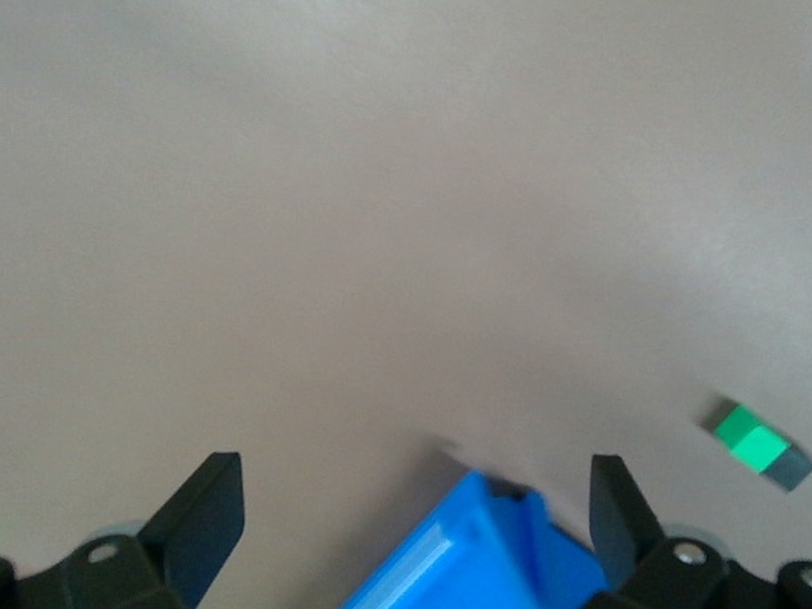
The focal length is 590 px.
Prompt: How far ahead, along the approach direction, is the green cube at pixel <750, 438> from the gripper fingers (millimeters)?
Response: Looks like 300mm.

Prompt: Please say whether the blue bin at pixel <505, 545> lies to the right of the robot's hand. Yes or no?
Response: Yes.

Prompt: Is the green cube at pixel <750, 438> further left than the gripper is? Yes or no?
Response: No.

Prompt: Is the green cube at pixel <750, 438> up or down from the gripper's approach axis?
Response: It's down in the gripper's frame.

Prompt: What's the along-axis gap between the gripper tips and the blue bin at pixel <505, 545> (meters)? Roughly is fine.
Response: 0.25m from the fingertips.

